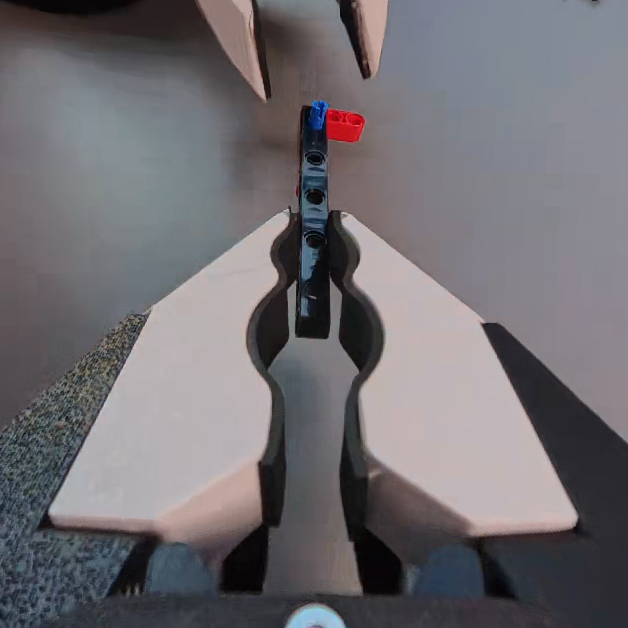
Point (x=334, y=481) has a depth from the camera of 169 mm.
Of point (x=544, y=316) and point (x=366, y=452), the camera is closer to point (x=366, y=452).
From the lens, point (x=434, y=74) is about 242 mm away.
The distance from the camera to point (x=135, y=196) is 223 mm.
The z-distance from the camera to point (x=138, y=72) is 256 mm.
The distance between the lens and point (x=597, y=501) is 68 mm.
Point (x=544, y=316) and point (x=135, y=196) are 168 mm apart.
